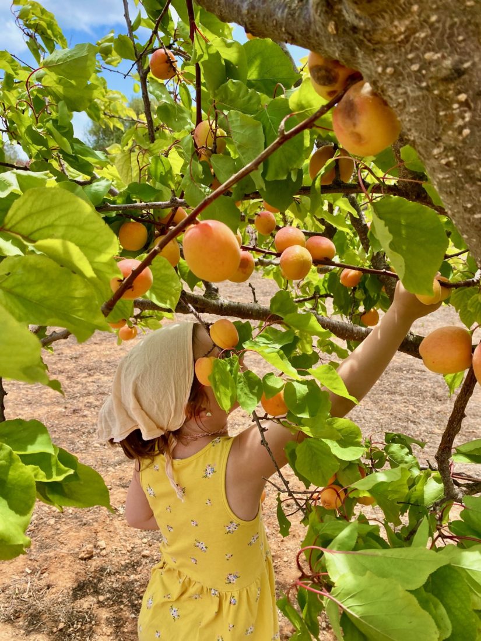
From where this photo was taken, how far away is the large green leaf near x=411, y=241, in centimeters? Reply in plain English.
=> Roughly 47.0 centimeters.
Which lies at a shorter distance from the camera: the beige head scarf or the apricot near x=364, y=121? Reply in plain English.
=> It's the apricot.
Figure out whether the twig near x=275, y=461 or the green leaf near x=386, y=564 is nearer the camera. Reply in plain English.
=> It looks like the green leaf is nearer.
